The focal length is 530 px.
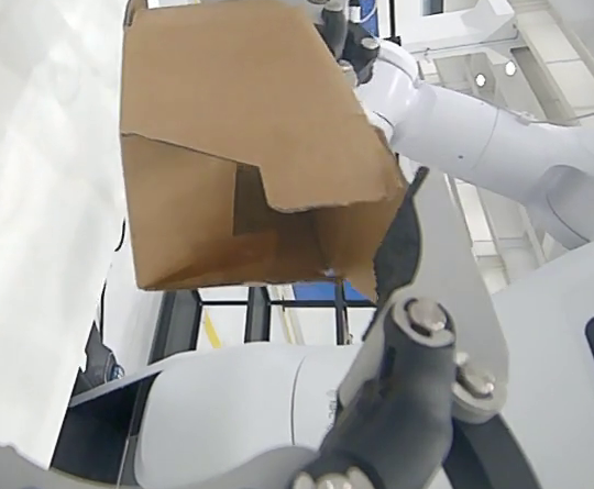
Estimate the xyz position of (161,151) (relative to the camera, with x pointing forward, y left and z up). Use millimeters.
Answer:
(168, 43, 30)

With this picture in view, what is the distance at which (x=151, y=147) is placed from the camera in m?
0.165

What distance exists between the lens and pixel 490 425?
0.317ft

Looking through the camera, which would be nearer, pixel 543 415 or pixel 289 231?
pixel 289 231

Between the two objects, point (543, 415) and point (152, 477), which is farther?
point (152, 477)

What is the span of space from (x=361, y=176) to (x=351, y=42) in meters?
0.117

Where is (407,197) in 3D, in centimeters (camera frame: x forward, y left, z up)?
(12.5, -2.4, 1.1)

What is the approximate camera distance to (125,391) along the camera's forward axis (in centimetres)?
76.0

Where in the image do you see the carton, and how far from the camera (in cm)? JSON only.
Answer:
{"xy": [241, 129], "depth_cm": 16.6}

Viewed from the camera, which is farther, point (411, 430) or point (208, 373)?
point (208, 373)

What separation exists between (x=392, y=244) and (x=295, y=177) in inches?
1.81

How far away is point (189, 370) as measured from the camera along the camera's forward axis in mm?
651

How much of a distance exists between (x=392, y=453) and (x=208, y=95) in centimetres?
12.7

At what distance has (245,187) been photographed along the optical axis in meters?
0.193

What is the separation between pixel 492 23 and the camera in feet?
18.562

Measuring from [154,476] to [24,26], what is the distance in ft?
1.578

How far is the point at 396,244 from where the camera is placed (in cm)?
12.1

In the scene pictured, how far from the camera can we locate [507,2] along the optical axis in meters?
5.605
